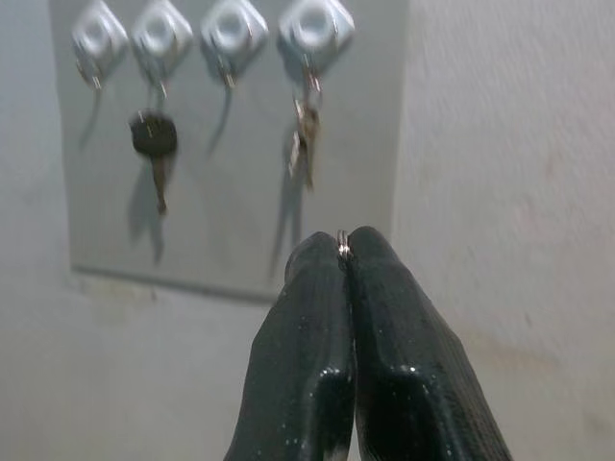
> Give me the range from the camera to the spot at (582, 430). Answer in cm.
27.9 cm
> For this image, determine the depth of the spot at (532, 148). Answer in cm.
25.7 cm
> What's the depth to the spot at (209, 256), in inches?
13.1 in
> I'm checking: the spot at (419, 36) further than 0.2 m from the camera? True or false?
true
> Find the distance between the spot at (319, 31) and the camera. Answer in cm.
27.0 cm
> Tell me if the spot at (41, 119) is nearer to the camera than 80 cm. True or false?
true
